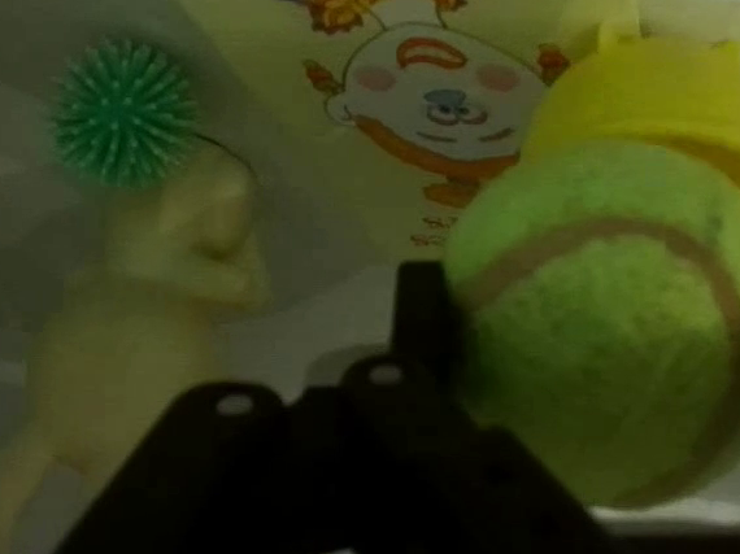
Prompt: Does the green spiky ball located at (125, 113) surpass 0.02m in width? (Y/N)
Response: Y

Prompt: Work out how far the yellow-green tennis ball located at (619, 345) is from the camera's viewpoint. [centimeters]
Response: ~14.1cm

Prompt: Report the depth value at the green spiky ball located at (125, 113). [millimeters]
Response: ~240mm

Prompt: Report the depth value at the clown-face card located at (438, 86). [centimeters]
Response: ~22.9cm

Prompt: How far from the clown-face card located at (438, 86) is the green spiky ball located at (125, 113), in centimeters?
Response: ~8.0cm

